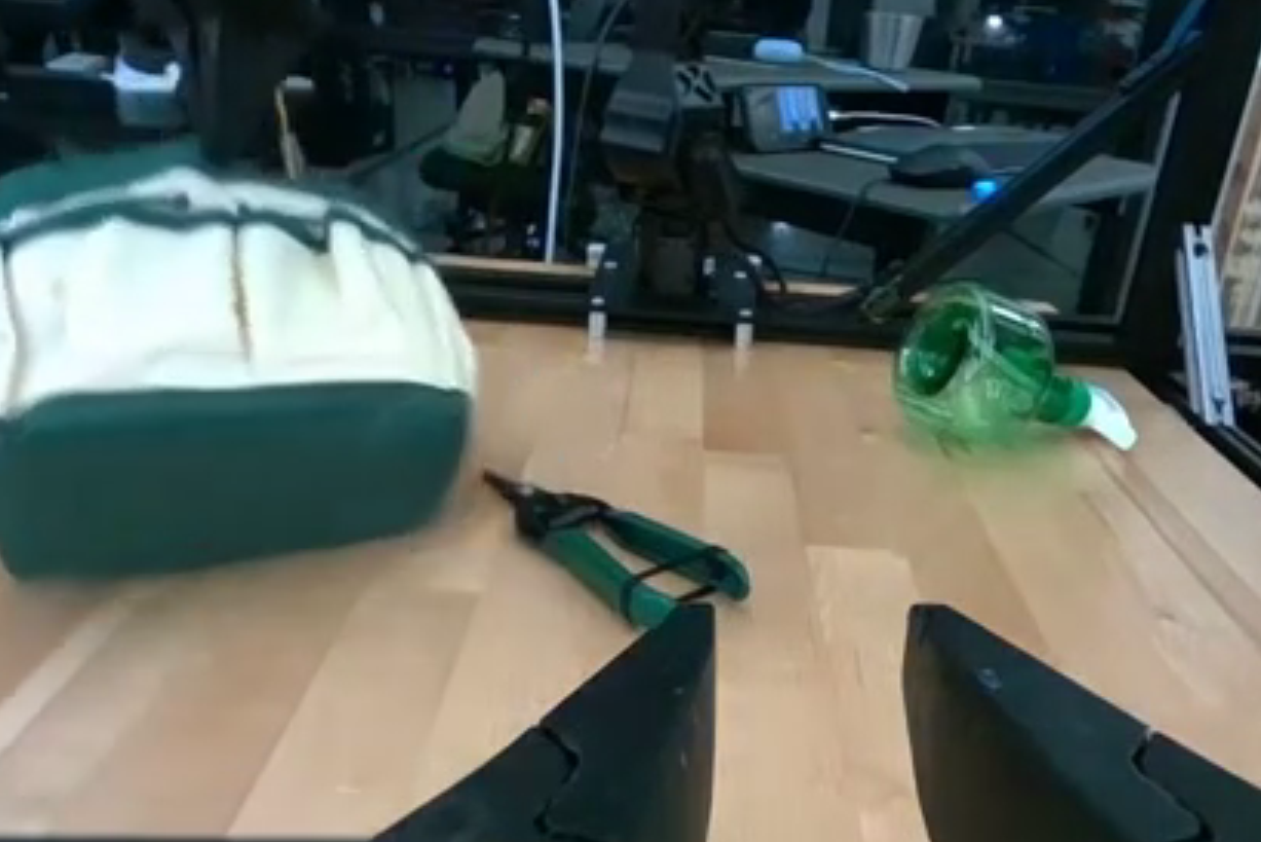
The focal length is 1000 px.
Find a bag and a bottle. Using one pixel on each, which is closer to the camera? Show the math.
Bag: pixel (198, 365), depth ≈ 35.9 cm
Bottle: pixel (985, 374), depth ≈ 59.3 cm
Depths: 35.9 < 59.3
Answer: bag
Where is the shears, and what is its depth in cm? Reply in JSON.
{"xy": [581, 550], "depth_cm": 43.1}
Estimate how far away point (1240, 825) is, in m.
0.061
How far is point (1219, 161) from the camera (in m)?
0.708
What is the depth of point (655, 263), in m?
0.733
